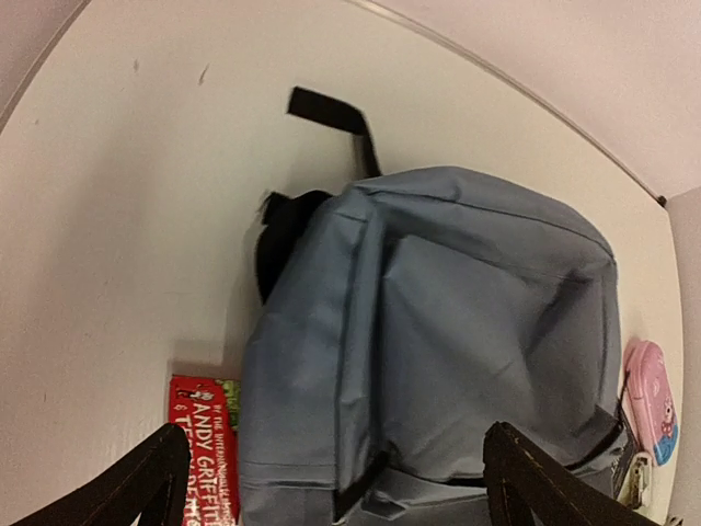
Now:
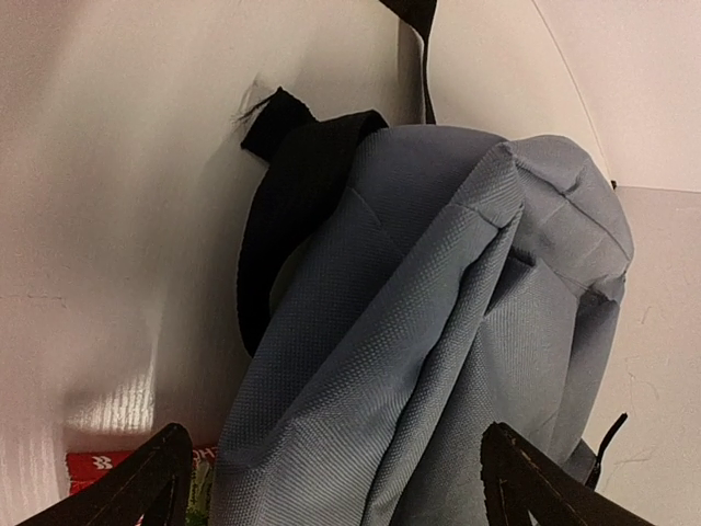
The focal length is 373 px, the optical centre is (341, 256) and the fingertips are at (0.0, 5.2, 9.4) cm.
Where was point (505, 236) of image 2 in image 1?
[370, 224]
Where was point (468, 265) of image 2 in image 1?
[355, 245]
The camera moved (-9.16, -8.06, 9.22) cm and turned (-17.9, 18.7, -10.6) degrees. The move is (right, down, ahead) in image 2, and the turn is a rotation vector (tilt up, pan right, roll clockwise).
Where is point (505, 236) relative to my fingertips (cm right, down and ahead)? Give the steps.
In image 1: (370, 224)
Lens distortion: small
Without the rotation = (370, 224) rotated by (17.9, -18.7, 10.6) degrees = (261, 91)
Disparity in x = 261 − 505 = -244 px
Pixels from centre = 261 − 341 = -80 px
Depth = (focal length × move right − pixels from centre × move ahead) ÷ disparity = (373 × (-9.16) − (-80) × 9.22) ÷ (-244) = (-3416.68 − (-737.6)) ÷ (-244) = -2679.08 ÷ (-244) = 11.0 cm
Right of the camera ≈ 5.2 cm
Down from the camera ≈ -0.6 cm
Offset = (right, down, depth) − fingertips = (5.2, -0.6, 11.0) − (0.0, 5.2, 9.4) = (5.2, -5.8, 1.6) cm
Between the fingers? no
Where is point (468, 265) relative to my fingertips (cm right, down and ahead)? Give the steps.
In image 1: (355, 245)
Lens distortion: small
Without the rotation = (355, 245) rotated by (17.9, -18.7, 10.6) degrees = (241, 111)
Disparity in x = 241 − 468 = -227 px
Pixels from centre = 241 − 341 = -100 px
Depth = (focal length × move right − pixels from centre × move ahead) ÷ disparity = (373 × (-9.16) − (-100) × 9.22) ÷ (-227) = (-3416.68 − (-922)) ÷ (-227) = -2494.68 ÷ (-227) = 11.0 cm
Right of the camera ≈ 3.9 cm
Down from the camera ≈ 0.3 cm
Offset = (right, down, depth) − fingertips = (3.9, 0.3, 11.0) − (0.0, 5.2, 9.4) = (3.9, -4.9, 1.6) cm
Between the fingers? no
